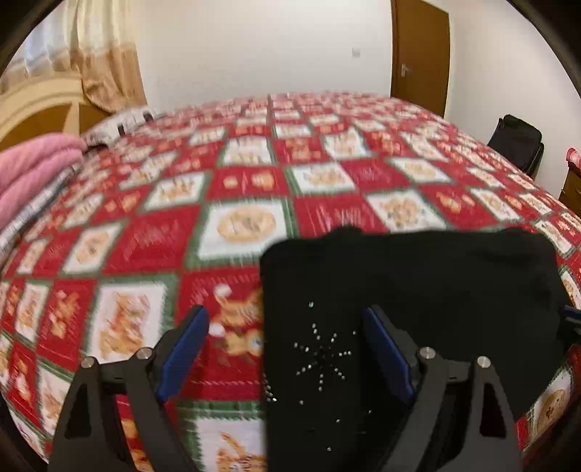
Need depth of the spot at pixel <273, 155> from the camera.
336mm or so.

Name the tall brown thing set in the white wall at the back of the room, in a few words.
A door

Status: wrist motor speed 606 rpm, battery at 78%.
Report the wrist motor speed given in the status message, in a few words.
606 rpm

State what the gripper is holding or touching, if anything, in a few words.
Black fabric, apparently a garment

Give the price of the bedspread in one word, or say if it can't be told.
Unknown

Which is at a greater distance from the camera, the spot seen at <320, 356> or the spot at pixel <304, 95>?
The spot at pixel <304, 95> is further away.

